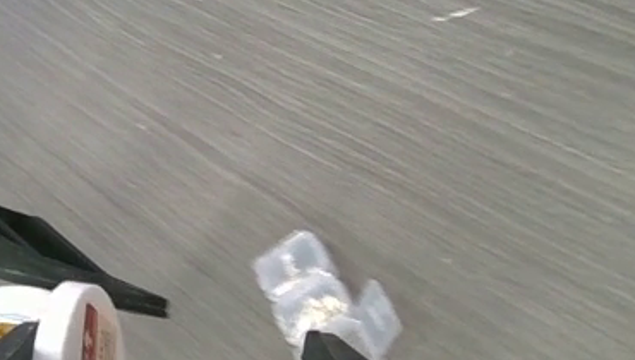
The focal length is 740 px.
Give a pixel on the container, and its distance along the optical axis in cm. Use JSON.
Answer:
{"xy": [326, 300], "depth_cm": 41.0}

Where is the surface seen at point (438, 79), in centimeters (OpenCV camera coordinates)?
(6.6, -5.6, 45.2)

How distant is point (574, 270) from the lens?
38.8 centimetres

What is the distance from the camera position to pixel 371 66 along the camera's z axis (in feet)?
1.551

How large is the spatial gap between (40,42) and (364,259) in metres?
0.351

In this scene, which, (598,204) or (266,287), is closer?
(598,204)

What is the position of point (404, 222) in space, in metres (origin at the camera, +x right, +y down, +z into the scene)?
(0.046, 0.024, 0.431)

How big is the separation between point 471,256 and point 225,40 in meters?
0.232

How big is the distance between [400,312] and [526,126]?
11.9cm

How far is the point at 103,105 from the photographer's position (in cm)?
55.4

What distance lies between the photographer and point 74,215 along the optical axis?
1.737 ft

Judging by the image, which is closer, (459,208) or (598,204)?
(598,204)

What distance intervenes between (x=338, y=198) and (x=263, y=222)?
50 mm

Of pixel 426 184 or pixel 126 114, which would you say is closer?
pixel 426 184

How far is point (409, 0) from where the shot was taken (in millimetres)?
477

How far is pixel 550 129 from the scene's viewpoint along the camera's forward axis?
41.8cm

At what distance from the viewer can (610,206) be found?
0.393 metres

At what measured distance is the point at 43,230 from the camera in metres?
0.254
